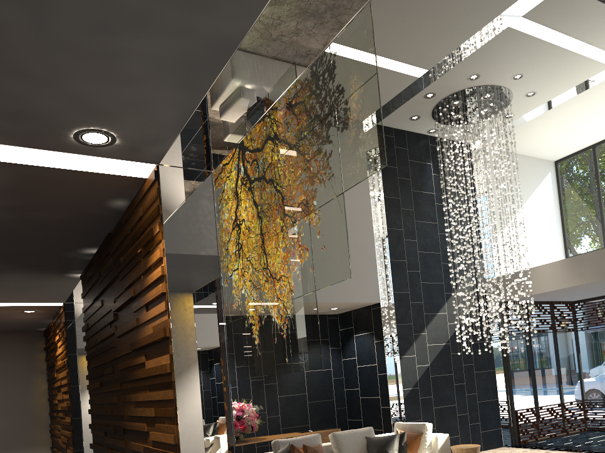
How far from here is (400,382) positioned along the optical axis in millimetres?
8781

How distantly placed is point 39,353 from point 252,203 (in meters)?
5.92

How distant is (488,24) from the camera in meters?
7.70

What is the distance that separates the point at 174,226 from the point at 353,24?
1.76m

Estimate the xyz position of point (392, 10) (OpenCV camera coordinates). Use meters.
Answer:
(1.09, -2.52, 7.27)

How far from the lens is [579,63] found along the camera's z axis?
8.78 metres

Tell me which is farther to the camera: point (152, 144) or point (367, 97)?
point (367, 97)

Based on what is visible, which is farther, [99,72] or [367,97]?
[367,97]

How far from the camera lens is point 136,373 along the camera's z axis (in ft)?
10.8

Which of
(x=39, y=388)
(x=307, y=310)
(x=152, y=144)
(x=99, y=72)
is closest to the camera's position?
(x=99, y=72)

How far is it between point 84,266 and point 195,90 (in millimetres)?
3164

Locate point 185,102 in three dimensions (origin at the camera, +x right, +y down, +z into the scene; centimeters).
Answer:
(-50, -51, 248)

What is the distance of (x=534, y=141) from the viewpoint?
11.4 metres

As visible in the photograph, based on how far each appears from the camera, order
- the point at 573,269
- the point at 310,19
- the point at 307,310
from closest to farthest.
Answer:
the point at 310,19 → the point at 307,310 → the point at 573,269

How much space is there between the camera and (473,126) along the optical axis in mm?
9729

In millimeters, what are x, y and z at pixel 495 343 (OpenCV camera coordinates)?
(3733, 2220, 10158)

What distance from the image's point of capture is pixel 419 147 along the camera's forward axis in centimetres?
1046

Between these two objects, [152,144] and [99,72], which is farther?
[152,144]

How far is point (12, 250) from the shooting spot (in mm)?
4319

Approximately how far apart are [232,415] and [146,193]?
1347 millimetres

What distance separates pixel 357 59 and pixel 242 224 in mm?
1952

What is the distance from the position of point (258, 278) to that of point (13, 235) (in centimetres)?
188

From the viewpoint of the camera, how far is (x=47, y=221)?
374 cm
